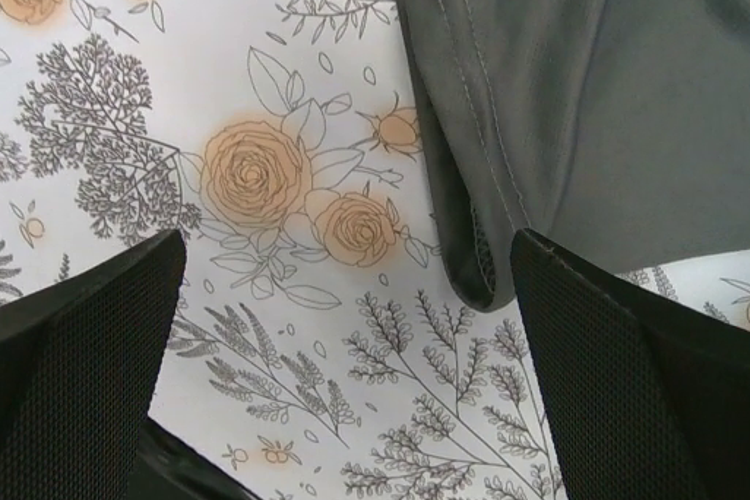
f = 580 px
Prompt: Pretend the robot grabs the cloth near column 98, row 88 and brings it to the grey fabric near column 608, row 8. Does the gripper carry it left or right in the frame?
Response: right

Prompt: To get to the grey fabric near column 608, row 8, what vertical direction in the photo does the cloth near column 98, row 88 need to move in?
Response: up

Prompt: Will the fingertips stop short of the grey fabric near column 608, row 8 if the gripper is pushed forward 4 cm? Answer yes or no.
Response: Yes

